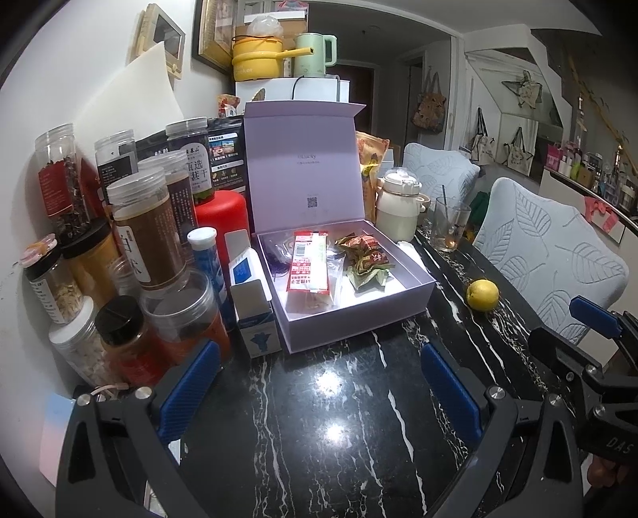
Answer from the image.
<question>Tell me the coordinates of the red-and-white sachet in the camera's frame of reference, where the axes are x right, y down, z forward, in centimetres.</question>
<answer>-1.3, -0.6, 36.3</answer>
